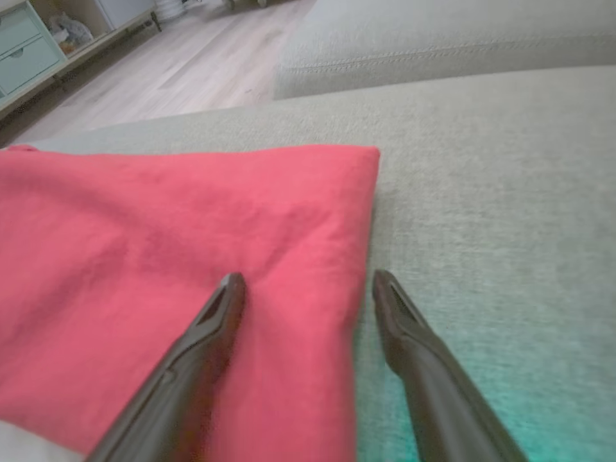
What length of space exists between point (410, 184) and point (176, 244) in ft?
0.350

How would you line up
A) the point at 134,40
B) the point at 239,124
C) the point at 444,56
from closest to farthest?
the point at 239,124
the point at 444,56
the point at 134,40

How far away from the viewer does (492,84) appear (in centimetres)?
22.1

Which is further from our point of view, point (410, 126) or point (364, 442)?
point (410, 126)

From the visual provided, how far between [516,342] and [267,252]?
0.274 feet

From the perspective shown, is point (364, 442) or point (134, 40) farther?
point (134, 40)

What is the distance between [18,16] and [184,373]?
243.2 cm

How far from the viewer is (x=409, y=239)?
0.419ft

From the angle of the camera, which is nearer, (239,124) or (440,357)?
(440,357)

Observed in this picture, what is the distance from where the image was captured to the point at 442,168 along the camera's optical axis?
0.155 m

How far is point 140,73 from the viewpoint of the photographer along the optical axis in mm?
1866

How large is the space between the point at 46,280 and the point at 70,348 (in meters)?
0.031

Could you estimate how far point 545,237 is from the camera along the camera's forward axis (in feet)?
0.380

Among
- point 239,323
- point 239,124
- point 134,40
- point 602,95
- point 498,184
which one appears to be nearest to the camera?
point 239,323

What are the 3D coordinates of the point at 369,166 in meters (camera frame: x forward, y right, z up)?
(0.132, 0.025, 0.026)

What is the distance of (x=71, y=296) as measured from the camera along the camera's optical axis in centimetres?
11.0

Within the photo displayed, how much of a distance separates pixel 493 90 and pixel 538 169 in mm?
97

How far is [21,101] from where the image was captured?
1672 millimetres

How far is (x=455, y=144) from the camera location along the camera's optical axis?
16.9cm

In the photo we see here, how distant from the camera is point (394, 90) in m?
0.247

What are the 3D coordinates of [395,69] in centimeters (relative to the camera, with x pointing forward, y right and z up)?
(39.4, 10.5, 19.3)

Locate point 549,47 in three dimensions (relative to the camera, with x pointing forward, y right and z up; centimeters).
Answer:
(34.1, 25.5, 19.4)

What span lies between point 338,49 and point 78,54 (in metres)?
2.307
